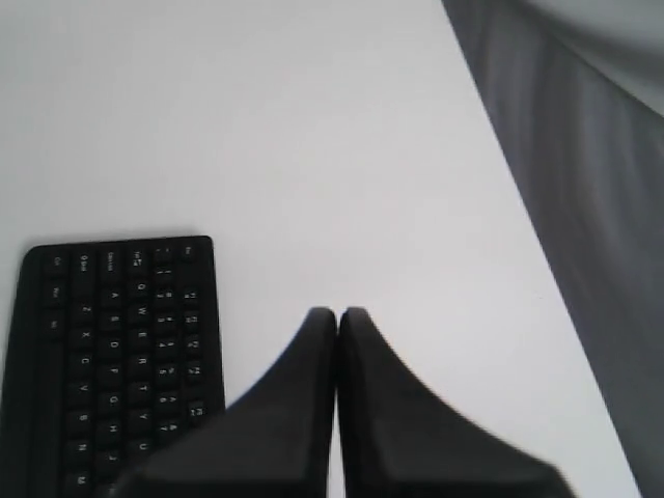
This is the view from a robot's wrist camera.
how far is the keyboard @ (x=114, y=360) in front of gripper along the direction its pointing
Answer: approx. 0.213 meters
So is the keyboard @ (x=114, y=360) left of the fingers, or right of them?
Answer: left
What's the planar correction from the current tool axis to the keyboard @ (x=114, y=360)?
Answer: 0.154 meters to the left, 0.144 meters down
